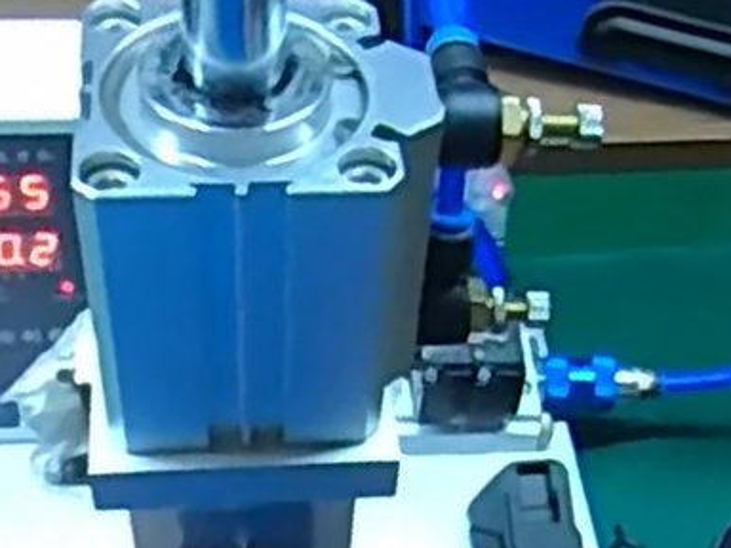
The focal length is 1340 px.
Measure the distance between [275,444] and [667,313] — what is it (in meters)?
0.458

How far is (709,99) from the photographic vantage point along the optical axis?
0.787 m

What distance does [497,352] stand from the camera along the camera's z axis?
0.567 metres

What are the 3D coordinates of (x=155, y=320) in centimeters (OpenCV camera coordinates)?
(-4.3, 1.0, 27.6)

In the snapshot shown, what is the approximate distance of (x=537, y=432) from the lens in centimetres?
59.6

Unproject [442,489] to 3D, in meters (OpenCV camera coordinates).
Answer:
(0.033, 0.093, 0.573)

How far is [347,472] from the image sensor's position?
1.006 ft

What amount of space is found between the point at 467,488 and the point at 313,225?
0.340m

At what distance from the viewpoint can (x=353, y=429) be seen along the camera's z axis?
303mm

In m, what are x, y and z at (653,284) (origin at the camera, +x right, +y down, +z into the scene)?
(0.162, 0.006, 0.749)

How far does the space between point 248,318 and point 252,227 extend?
0.088ft

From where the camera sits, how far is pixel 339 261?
0.870 feet

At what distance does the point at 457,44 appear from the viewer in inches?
11.49

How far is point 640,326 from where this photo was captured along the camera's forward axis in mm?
711

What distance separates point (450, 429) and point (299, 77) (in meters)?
0.343

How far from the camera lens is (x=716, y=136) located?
80.2 centimetres
